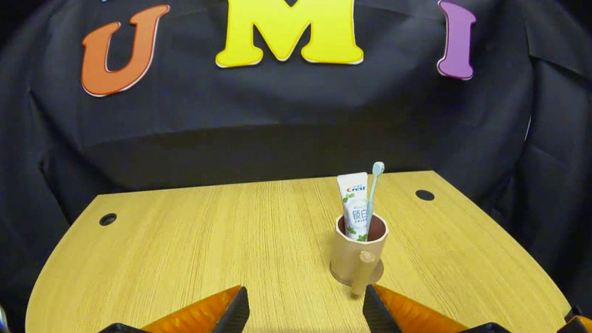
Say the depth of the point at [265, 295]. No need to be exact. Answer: 30 centimeters
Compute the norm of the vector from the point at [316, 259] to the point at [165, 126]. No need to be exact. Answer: 49 centimeters
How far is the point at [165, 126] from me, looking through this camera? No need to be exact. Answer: 51 centimeters
